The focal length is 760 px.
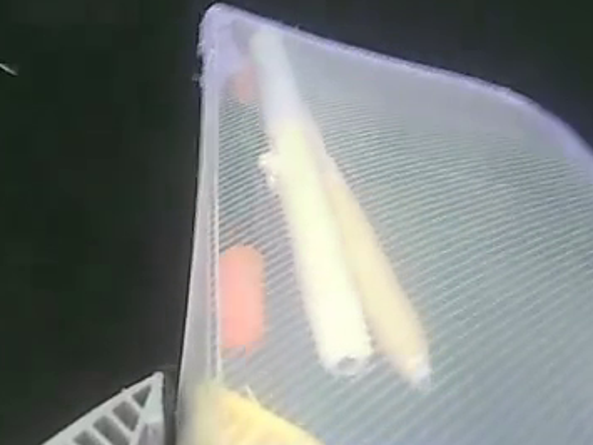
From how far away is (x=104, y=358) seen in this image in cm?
24.6

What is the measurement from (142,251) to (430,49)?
0.130 metres

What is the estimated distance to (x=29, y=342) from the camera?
243mm

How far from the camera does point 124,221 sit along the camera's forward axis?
0.841 feet

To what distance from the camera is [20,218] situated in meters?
0.250

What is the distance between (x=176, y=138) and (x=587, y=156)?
152 millimetres

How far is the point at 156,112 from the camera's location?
265 mm

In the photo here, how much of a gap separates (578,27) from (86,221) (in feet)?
0.652

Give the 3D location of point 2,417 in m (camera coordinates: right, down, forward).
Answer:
(-0.095, 0.062, 0.237)

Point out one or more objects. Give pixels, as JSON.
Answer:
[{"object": "pouch", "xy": [490, 308]}]

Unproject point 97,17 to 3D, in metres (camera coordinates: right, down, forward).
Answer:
(-0.069, -0.071, 0.268)

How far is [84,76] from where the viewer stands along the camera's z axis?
263mm

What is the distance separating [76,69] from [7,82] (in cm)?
2.3

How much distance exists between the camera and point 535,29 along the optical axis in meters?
0.300

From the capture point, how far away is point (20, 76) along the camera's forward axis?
259 millimetres
